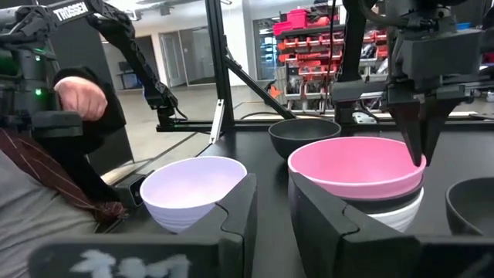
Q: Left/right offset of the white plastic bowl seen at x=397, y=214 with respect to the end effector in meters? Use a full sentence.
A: Laterally, the white plastic bowl seen at x=397, y=214 lies away from the gripper tips by 0.143 meters to the right.
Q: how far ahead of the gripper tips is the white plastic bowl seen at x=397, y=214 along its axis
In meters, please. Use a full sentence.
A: Ignoring sideways offset, the white plastic bowl seen at x=397, y=214 is ahead of the fingertips along the gripper's axis by 0.115 meters.
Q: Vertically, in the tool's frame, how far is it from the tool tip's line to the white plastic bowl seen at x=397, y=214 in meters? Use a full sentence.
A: Aligning the fingers with the white plastic bowl seen at x=397, y=214, as seen in the wrist camera, takes a vertical move of 0.105 meters down.
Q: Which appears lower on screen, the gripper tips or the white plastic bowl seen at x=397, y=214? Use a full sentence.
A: The white plastic bowl seen at x=397, y=214 is lower in the picture.
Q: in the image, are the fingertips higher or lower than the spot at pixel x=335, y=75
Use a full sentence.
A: In the image, the fingertips appear lower than the spot at pixel x=335, y=75.
